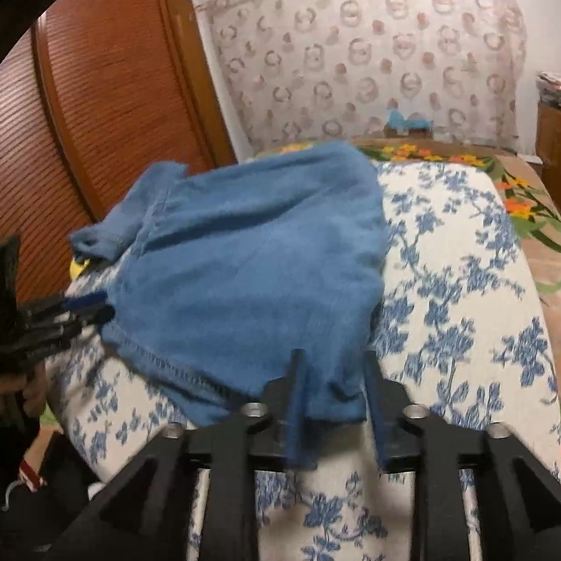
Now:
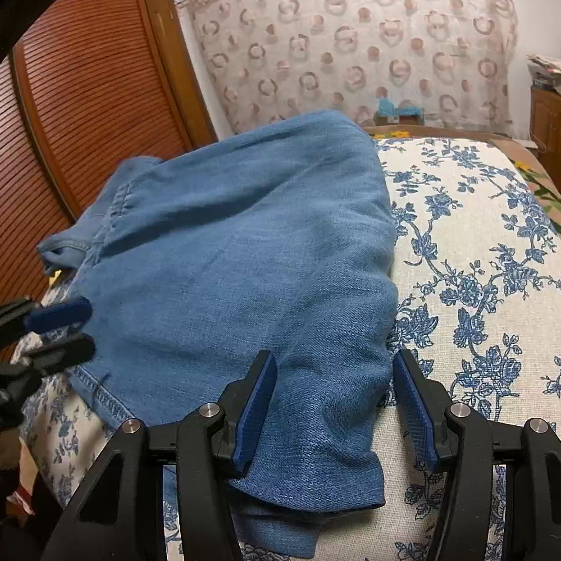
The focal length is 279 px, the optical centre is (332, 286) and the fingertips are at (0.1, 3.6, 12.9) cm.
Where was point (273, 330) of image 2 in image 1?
[295, 317]
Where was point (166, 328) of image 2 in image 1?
[214, 308]
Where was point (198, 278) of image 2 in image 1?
[237, 271]
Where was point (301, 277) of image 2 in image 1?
[316, 276]
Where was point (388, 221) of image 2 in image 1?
[383, 234]
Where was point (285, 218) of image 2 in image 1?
[305, 229]
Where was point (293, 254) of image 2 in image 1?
[310, 258]
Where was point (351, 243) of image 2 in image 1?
[353, 250]
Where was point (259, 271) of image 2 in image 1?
[284, 270]
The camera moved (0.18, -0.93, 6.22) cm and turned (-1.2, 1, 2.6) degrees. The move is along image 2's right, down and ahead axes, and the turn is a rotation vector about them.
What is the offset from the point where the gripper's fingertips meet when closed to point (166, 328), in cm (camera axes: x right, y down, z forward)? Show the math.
Match in image 1: (214, 308)
Lens distortion: too large to triangulate
Estimated depth ≈ 13.6 cm
Right of the camera ≈ -9.4 cm
Down from the camera ≈ 2.4 cm
Offset = (right, down, depth) - fingertips = (-9.4, 2.4, 13.6) - (0.1, 3.6, 12.9) = (-9.5, -1.2, 0.7) cm
Between the fingers? no
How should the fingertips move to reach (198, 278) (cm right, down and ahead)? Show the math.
Match in image 1: (237, 271)
Lens distortion: too large to triangulate
Estimated depth ≈ 15.6 cm
Right of the camera ≈ -8.2 cm
Down from the camera ≈ -0.5 cm
Offset = (right, down, depth) - fingertips = (-8.2, -0.5, 15.6) - (0.1, 3.6, 12.9) = (-8.3, -4.1, 2.7) cm
Between the fingers? no
